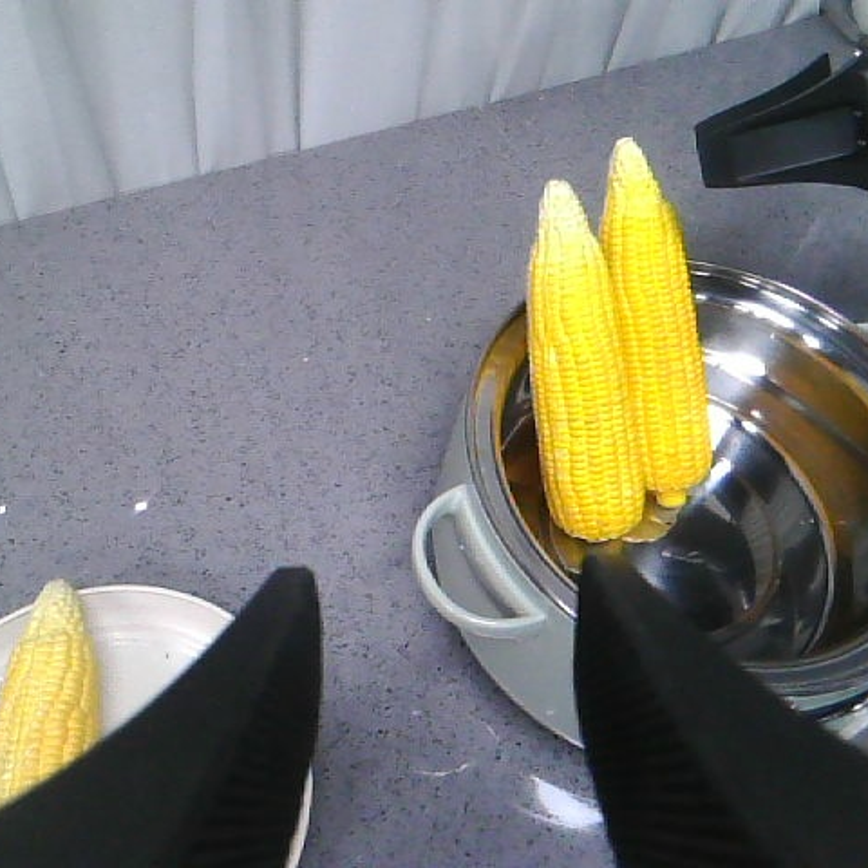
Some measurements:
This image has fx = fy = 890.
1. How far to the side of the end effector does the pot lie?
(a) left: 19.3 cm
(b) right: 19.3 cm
b
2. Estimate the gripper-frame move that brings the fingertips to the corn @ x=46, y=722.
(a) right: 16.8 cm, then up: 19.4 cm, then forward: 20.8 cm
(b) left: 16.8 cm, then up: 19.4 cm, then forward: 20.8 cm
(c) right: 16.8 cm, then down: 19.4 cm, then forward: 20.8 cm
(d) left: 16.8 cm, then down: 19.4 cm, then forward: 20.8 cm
d
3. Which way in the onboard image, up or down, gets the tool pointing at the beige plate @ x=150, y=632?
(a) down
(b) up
a
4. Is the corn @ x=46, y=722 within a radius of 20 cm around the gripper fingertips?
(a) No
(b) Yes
a
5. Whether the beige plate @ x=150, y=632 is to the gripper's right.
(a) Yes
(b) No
b
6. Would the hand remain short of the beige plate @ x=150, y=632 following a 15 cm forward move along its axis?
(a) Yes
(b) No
a
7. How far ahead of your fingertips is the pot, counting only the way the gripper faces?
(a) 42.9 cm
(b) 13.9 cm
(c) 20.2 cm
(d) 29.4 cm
d
